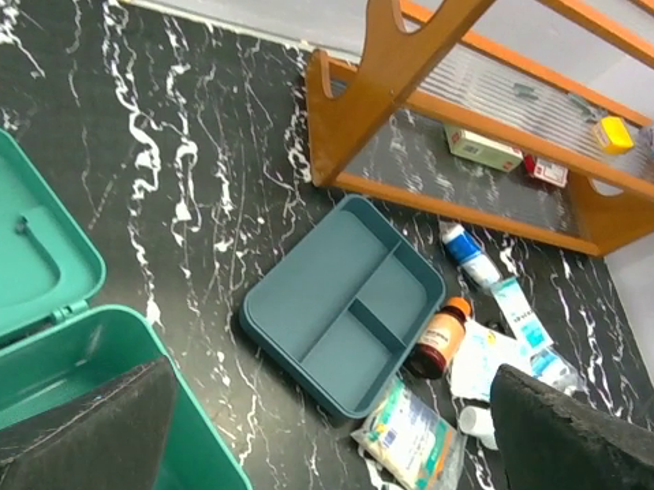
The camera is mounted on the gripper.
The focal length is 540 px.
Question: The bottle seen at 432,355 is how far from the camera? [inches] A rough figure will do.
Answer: 21 in from the camera.

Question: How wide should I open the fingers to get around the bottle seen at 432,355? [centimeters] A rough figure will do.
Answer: About 4 cm across.

